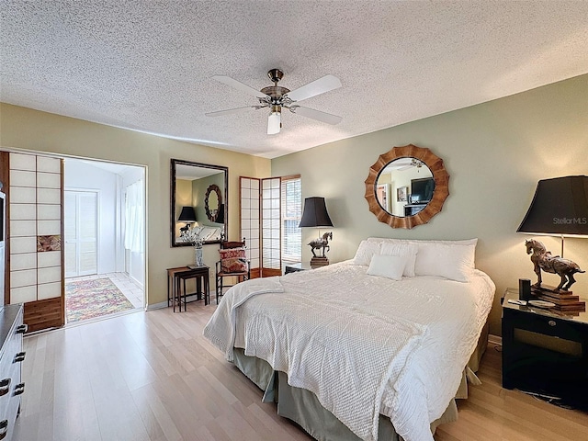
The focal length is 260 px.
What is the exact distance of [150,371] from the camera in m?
2.39

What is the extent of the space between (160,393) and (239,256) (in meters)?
2.68

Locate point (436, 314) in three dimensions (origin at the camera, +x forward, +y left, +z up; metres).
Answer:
(1.79, -0.97, -0.64)

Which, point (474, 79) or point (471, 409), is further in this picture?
point (474, 79)

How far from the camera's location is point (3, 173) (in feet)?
9.96

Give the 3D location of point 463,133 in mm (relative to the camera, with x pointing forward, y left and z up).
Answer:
(3102, -1998, 1024)

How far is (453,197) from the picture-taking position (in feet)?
10.5

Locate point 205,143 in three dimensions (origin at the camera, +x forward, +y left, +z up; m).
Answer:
(4.54, 1.53, 1.32)

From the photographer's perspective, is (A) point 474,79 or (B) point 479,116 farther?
(B) point 479,116

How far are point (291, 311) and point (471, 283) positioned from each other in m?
1.88

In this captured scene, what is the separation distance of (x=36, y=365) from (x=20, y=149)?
236 centimetres

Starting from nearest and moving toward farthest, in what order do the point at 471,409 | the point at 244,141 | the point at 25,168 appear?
1. the point at 471,409
2. the point at 25,168
3. the point at 244,141

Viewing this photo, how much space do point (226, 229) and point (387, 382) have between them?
4.14 meters

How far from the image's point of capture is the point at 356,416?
1.32m

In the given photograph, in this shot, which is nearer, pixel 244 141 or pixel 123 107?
pixel 123 107

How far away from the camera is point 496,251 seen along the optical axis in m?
2.88

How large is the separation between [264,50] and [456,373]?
8.37ft

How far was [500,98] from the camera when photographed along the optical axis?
2834 mm

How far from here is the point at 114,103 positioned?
114 inches

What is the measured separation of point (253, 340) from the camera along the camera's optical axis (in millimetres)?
2078

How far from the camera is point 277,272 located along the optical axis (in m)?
5.33

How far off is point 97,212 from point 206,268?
420cm

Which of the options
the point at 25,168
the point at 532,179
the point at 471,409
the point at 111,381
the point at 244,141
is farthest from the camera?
the point at 244,141
